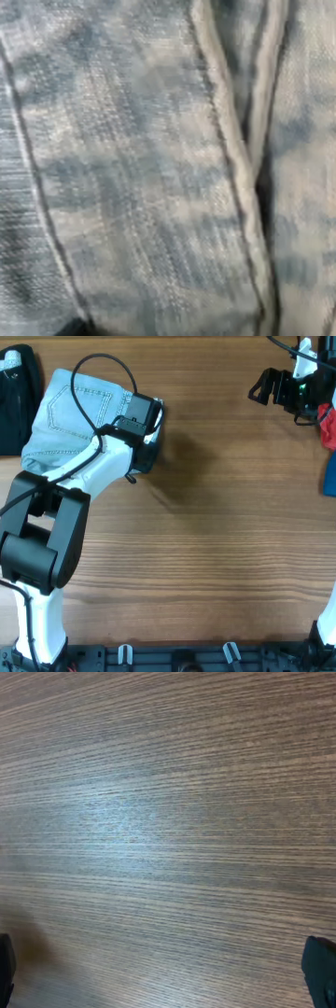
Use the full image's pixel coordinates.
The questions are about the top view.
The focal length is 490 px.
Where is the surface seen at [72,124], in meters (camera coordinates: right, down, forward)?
(-0.018, -0.009, 0.099)

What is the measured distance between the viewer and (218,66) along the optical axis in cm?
9.0

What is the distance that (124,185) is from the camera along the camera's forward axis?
9.5 cm

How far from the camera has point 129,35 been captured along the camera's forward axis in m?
0.094

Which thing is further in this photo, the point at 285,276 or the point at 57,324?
the point at 57,324

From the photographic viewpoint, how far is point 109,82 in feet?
0.313

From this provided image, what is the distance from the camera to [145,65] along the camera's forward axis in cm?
9.3

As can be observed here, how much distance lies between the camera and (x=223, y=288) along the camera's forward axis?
0.087m

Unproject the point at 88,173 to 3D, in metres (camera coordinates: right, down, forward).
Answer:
(-0.015, 0.001, 0.098)

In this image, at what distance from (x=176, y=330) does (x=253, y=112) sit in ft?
0.141

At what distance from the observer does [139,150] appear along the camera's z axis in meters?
0.094

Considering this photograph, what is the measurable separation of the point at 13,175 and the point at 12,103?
15 millimetres

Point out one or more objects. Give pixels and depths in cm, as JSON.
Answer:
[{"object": "denim", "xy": [139, 157], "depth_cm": 9.4}]

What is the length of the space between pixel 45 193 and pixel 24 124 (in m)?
0.015

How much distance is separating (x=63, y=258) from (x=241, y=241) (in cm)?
3.7

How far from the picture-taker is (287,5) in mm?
86
